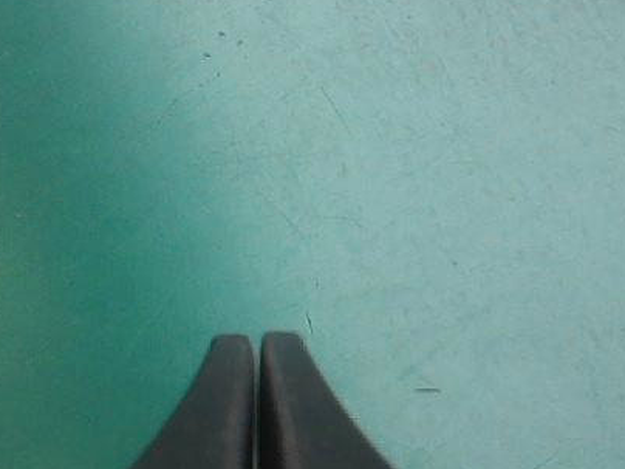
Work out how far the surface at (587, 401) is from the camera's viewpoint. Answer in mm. 292 mm or so.
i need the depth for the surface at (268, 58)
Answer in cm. The surface at (268, 58) sits about 35.5 cm away.
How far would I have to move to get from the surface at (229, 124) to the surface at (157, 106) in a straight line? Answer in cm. Estimated: 3.7 cm.
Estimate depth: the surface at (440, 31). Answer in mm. The camera is 354 mm from the surface at (440, 31).
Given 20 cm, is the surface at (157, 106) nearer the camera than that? No
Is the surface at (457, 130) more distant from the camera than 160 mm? Yes
